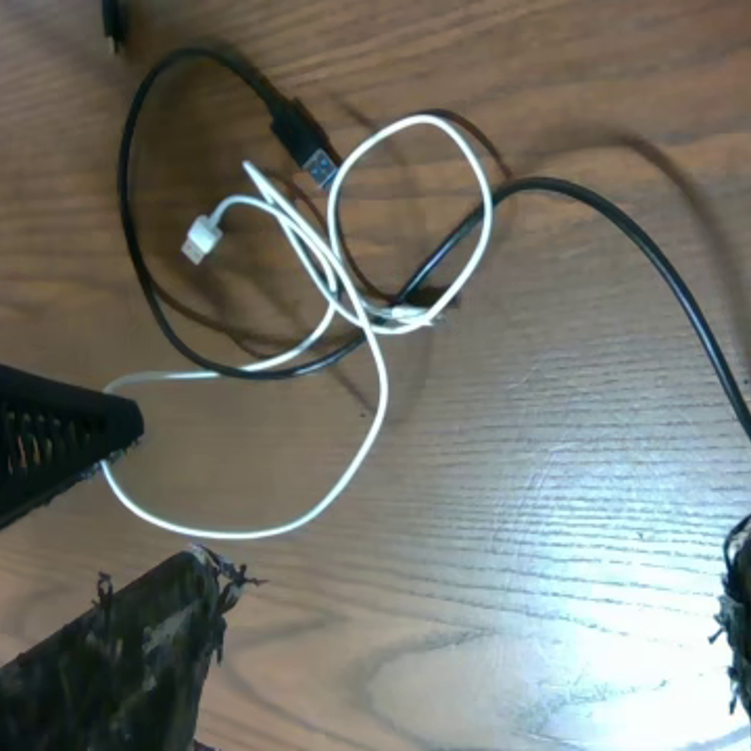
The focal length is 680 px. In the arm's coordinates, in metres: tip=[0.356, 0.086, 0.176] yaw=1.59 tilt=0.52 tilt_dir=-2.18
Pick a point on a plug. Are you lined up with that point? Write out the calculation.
Plug: at (201, 238)
Going straight down, the gripper lands at: (656, 406)
Gap right in the picture ≈ -0.222 m
Gap up in the picture ≈ 0.068 m
Picture right, in the arm's axes = (cos(yaw), sin(yaw)) = (cos(1.59), sin(1.59)) = (-0.019, 1.000)
Picture up, in the arm's axes = (-sin(yaw), cos(yaw)) = (-1.000, -0.019)
Move = gap right * picture right + gap up * picture up = -0.222 * (-0.019, 1.000) + 0.068 * (-1.000, -0.019) = (-0.064, -0.223) m
Target = tip + move = (0.356, 0.086) + (-0.064, -0.223) = (0.292, -0.137) m
Length of the move = sqrt((-0.064)^2 + (-0.223)^2) = 0.232 m
Lined up (within 0.02 m)? 0.232 >= 0.02, so no
